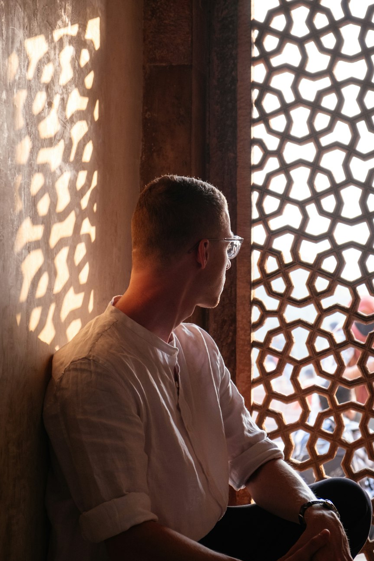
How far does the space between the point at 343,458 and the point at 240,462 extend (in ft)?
2.27

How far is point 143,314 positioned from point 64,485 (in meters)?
0.51

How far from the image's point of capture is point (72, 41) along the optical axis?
1783mm

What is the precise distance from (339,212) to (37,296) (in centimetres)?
152

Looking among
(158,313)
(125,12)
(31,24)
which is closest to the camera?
(31,24)

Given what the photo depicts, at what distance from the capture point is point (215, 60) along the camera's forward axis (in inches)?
108

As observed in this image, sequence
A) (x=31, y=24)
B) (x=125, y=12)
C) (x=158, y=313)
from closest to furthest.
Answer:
(x=31, y=24) < (x=158, y=313) < (x=125, y=12)

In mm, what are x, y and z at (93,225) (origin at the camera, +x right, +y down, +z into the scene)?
(-314, -185, 1993)

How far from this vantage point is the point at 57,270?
1.67 m

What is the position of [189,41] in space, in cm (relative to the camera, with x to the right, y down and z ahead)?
(1, -103, 257)

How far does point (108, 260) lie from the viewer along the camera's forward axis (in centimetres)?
219

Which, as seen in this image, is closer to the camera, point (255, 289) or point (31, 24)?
point (31, 24)

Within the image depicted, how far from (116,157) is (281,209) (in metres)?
0.80

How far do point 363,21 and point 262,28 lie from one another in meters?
0.43

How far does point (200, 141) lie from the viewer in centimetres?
268

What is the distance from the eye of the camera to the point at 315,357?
8.48 feet

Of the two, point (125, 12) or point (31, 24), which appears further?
point (125, 12)

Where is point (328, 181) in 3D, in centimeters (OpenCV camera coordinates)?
(62, -43, 263)

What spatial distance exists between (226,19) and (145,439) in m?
1.99

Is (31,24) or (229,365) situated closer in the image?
(31,24)

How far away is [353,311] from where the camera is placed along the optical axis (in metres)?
2.55

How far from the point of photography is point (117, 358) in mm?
1578

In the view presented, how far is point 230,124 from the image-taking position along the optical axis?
271cm
